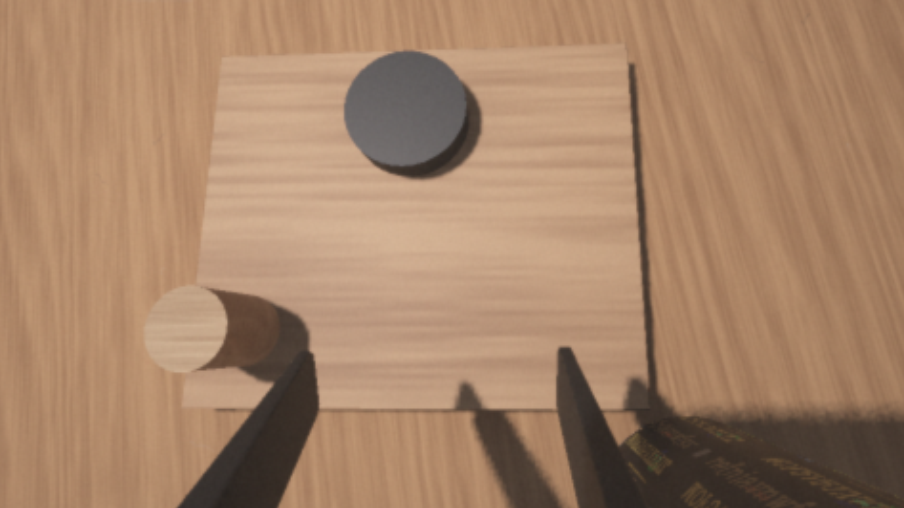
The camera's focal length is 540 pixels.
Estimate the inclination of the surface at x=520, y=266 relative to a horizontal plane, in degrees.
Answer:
0
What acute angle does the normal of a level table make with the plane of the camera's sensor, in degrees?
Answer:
79
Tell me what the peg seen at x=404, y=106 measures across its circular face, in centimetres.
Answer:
4.5
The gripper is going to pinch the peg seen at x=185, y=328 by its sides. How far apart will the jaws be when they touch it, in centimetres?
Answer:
2.5
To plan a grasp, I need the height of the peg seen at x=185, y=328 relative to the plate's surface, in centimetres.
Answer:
3.5
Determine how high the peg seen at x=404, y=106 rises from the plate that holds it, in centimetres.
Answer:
1.3
